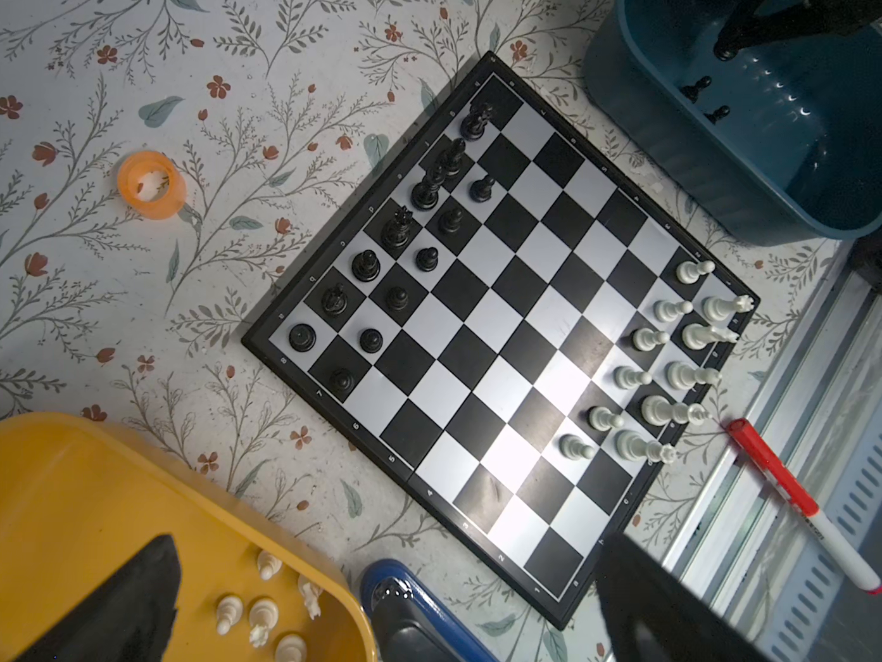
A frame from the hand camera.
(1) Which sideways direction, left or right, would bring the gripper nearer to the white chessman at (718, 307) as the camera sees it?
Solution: right
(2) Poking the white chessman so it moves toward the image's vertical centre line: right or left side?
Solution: right
